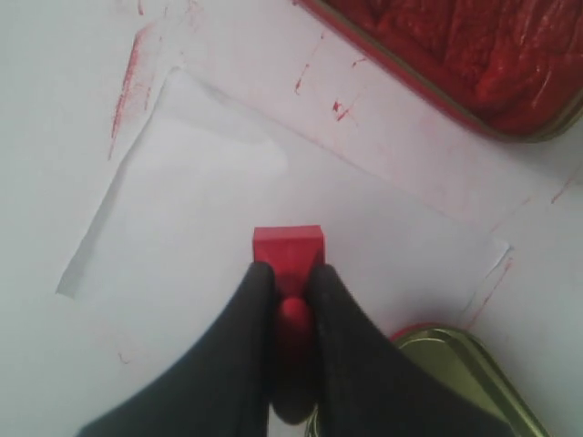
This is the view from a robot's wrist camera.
Could you work out the distance between the white paper near [183, 201] and the red stamp near [289, 244]? I need it in inches. Number only.
Answer: 2.6
Could you estimate how far pixel [531, 49] is from the camera? I need it in inches. Number only.
Answer: 6.4
How far away from the viewer does the red stamp near [289, 244] sit? I need it in inches. Number only.
Answer: 4.6
Tell me how far into the scene the white paper near [183, 201] sits, measured from the camera. I need it in inches. Number only.
Answer: 6.6
Let me know the depth of the red ink tin near [455, 55]. I need it in inches. Number only.
Answer: 6.3
I want to know how far pixel [158, 28] is from the camera. I need it in inches. Number only.
Answer: 6.3
